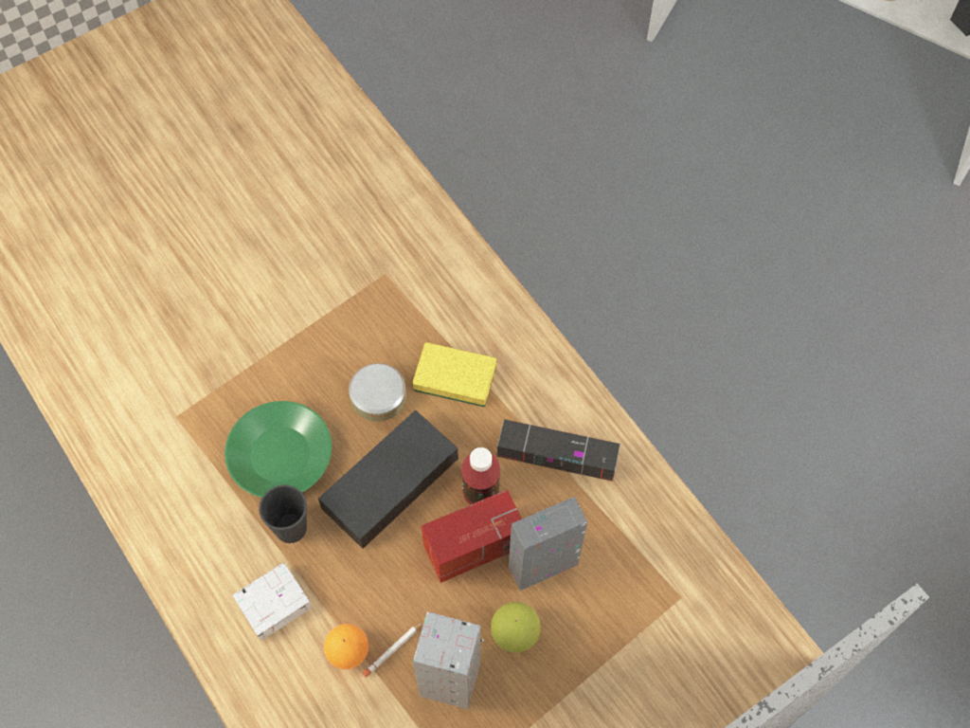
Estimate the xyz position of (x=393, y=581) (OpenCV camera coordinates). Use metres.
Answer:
(-0.129, 0.308, 1.786)

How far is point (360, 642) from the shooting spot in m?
1.697

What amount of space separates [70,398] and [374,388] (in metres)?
0.466

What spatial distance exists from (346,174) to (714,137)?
111.4cm

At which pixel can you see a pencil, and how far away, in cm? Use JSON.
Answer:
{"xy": [390, 650], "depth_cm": 173.3}

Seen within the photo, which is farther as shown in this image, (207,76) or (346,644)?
(207,76)

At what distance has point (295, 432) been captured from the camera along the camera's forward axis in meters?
1.887

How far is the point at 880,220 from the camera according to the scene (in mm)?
2796

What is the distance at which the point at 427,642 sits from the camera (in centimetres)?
155.2

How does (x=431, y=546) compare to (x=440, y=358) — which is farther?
(x=440, y=358)

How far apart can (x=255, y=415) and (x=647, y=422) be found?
37.84 inches

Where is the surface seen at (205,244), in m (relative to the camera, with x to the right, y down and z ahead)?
(-0.454, -0.194, 2.045)

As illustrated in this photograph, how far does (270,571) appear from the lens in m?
1.762

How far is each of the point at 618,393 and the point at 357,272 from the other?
2.548ft

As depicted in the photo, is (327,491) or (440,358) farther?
(440,358)

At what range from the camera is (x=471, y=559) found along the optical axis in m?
1.755

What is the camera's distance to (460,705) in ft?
5.563

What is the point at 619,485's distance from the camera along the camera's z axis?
1855 millimetres
